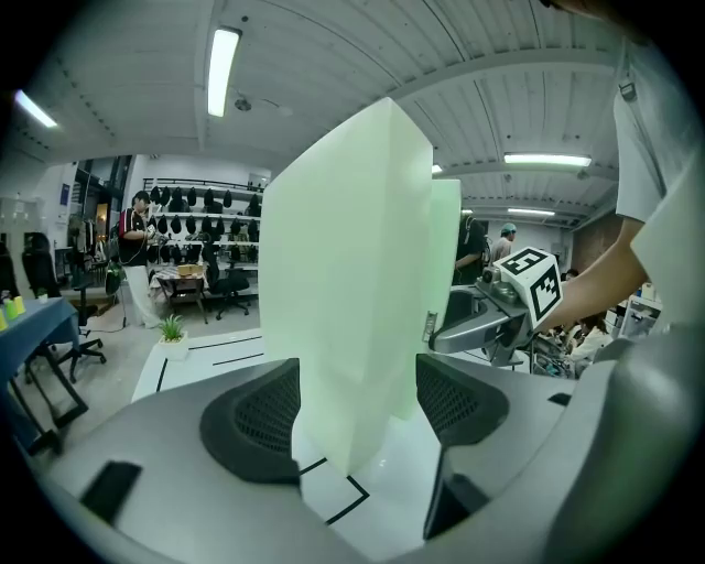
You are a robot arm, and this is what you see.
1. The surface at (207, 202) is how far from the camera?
6.1 ft
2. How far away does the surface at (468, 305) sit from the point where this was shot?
0.7 ft
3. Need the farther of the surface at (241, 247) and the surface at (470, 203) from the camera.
the surface at (470, 203)
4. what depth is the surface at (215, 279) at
6.3 ft
